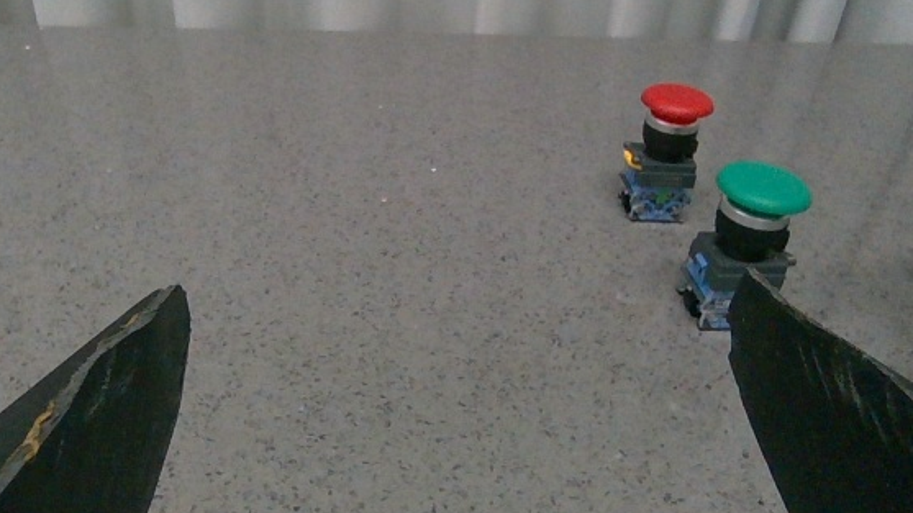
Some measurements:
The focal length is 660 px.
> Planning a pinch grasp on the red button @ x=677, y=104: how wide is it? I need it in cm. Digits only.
3.5
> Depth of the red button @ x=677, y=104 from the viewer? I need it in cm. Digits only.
35.1
